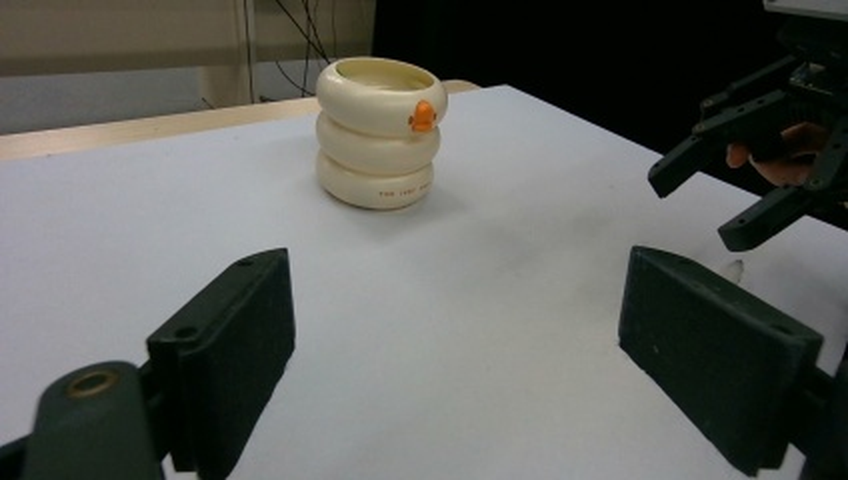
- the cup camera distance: 31.4 centimetres
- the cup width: 9.5 centimetres
